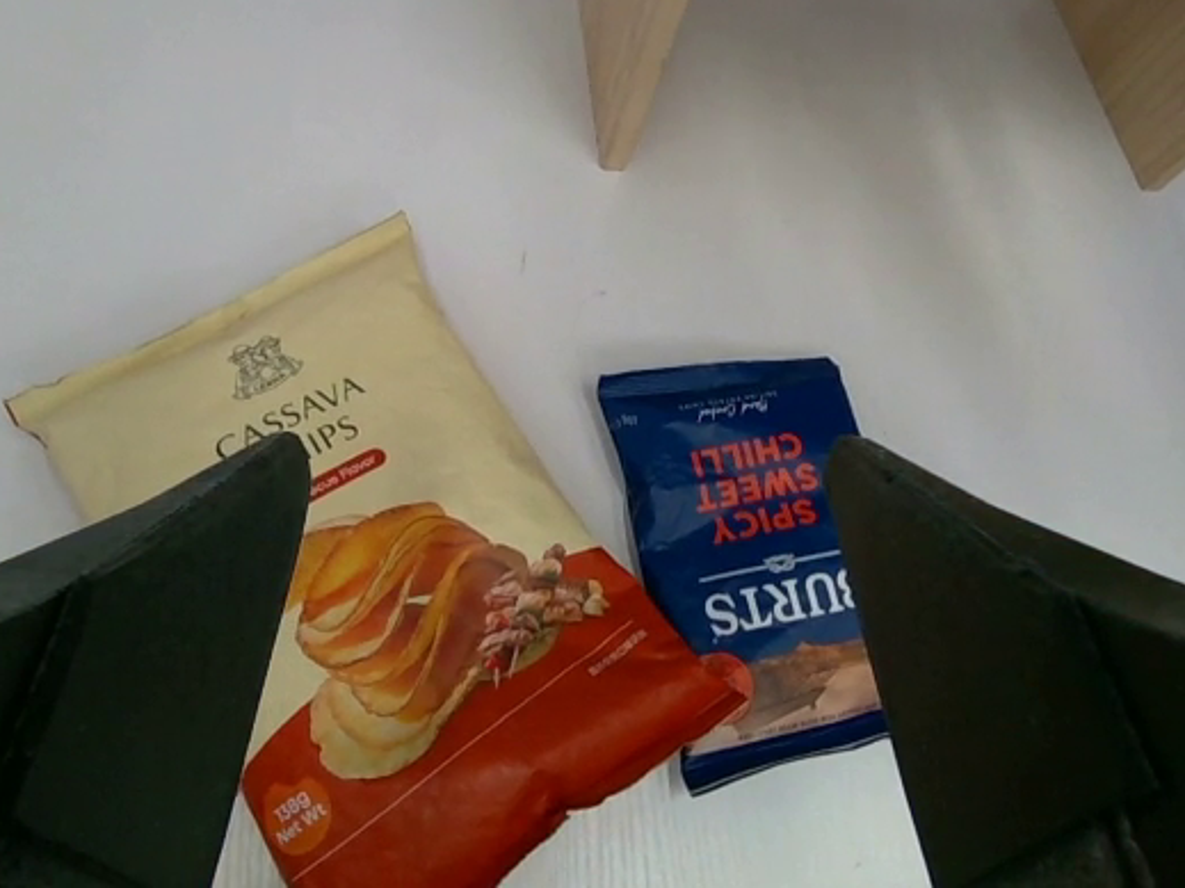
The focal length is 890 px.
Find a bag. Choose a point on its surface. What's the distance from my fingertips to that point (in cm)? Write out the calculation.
Where the fingertips would meet: pixel (574, 464), depth ≈ 14.9 cm
Bag: pixel (478, 676), depth ≈ 35.4 cm
Forward = object depth - fingertip depth = 35.4 - 14.9 = 20.5 cm
Right of the fingertips ≈ -4.1 cm
Down from the fingertips ≈ 11.1 cm
Distance = √(forward² + right² + down²) = √(20.5² + (-4.1)² + 11.1²) = 23.7 cm
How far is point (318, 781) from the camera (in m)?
0.32
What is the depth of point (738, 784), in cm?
38.9
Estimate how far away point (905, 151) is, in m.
0.58
